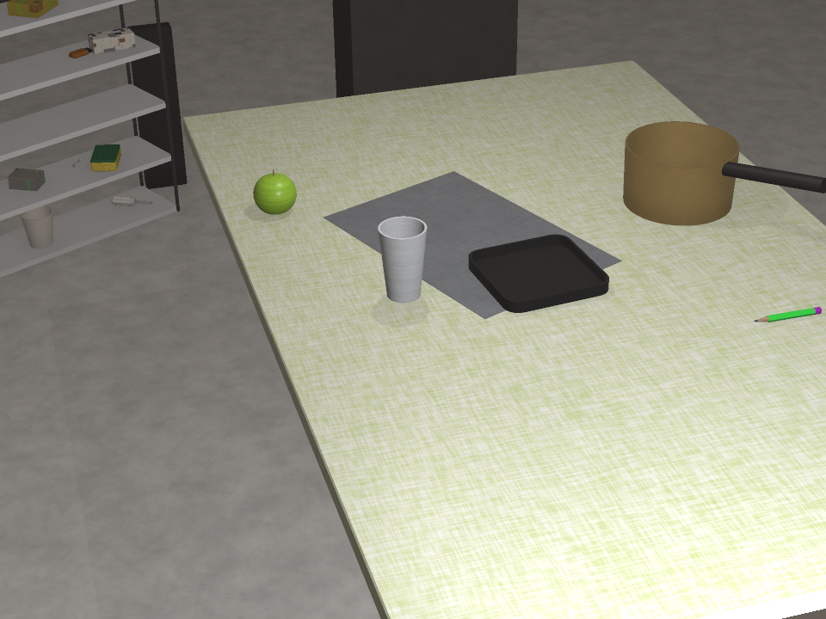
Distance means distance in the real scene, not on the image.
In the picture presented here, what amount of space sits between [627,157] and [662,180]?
0.245 ft

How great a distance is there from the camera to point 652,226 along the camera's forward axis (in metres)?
2.199

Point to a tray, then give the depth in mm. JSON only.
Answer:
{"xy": [538, 273], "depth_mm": 2074}

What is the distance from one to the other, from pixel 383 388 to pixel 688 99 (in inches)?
99.79

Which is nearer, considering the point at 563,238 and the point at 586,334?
the point at 586,334

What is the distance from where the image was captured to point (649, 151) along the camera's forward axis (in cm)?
230.6

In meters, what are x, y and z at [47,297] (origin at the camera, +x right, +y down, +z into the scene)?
(-0.800, -0.027, 3.243)

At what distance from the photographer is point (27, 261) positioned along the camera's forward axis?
3.355 meters

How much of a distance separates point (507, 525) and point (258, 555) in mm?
972

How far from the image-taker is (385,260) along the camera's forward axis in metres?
1.990

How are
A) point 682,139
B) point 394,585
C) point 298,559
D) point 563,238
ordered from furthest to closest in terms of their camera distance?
point 298,559, point 682,139, point 563,238, point 394,585

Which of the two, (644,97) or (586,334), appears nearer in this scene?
(586,334)

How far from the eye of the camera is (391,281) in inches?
78.82

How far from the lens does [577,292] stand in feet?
6.588

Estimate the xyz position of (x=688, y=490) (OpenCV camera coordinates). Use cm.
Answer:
(30.8, 20.3, 165.6)

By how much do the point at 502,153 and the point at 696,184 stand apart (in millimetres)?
382

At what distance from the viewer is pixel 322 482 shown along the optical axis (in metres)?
2.662

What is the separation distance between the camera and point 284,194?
221.3 centimetres

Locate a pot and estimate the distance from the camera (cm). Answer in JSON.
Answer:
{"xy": [692, 186], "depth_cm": 216.4}
